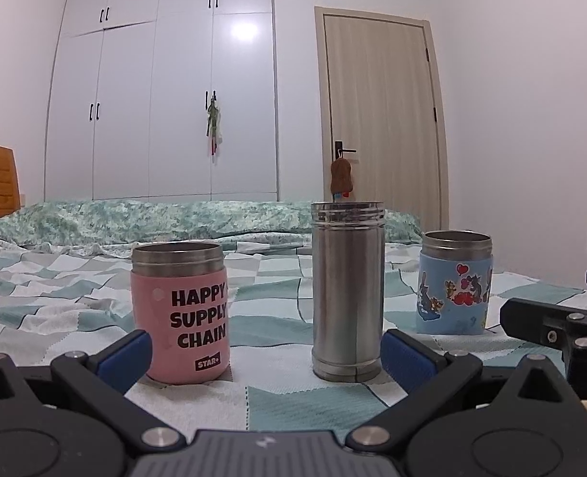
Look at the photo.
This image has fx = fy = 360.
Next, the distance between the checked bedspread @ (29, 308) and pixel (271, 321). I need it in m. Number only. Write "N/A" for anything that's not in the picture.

0.35

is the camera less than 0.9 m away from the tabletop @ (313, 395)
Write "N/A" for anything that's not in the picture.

N/A

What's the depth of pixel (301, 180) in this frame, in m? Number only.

2.36

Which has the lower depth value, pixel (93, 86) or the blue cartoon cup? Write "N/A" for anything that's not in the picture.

blue cartoon cup

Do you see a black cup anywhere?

Nope.

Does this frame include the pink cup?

Yep.

